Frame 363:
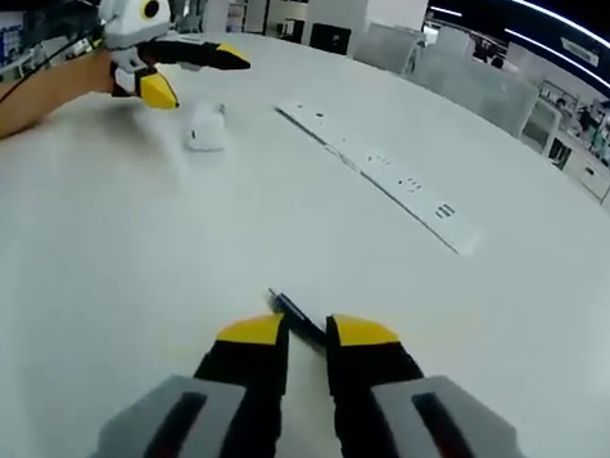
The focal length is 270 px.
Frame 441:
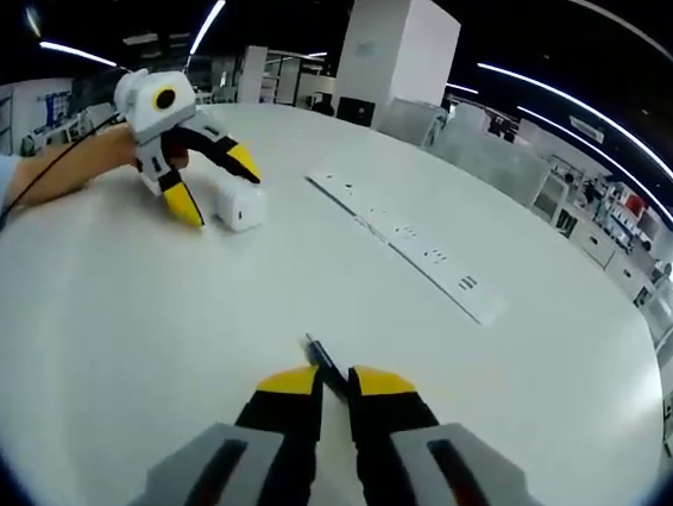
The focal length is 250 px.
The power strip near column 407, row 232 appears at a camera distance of 26 centimeters.
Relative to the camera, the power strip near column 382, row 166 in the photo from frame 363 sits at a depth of 26 centimeters.
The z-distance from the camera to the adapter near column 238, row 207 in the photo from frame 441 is 20 centimeters.
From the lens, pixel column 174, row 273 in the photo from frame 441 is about 16 centimeters away.
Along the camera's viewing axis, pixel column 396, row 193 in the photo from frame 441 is 36 centimeters out.
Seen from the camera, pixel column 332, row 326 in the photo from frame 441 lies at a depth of 15 centimeters.
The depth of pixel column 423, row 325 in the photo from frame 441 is 16 centimeters.
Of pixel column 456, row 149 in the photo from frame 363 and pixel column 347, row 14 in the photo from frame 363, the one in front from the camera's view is pixel column 456, row 149 in the photo from frame 363.
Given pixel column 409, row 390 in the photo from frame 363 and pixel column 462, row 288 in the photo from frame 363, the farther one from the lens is pixel column 462, row 288 in the photo from frame 363.
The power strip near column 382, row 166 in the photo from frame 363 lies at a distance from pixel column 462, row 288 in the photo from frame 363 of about 15 centimeters.
